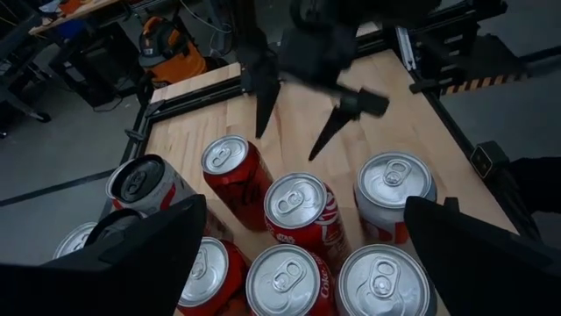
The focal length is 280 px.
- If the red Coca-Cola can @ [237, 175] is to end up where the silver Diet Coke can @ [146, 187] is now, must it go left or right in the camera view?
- Left.
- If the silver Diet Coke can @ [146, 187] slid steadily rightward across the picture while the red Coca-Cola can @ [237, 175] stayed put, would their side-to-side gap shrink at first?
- Yes.
